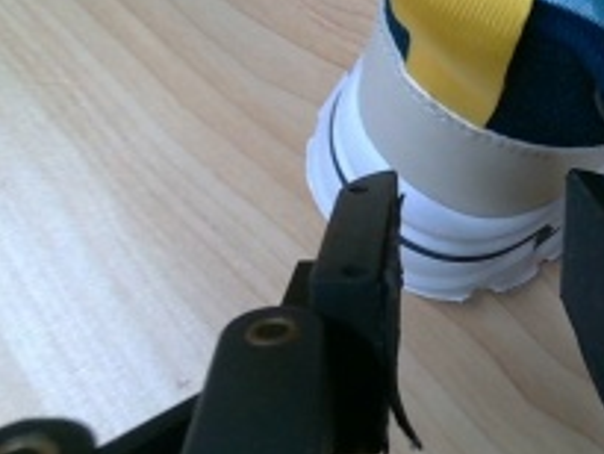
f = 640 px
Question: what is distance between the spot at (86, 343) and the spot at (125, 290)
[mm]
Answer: 17 mm.

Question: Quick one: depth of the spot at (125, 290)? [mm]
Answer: 198 mm.

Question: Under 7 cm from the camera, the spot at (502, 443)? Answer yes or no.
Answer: No.

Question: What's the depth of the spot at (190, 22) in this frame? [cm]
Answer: 21.9 cm.

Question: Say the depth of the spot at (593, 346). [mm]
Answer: 84 mm.

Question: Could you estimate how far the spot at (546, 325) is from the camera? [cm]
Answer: 18.2 cm.

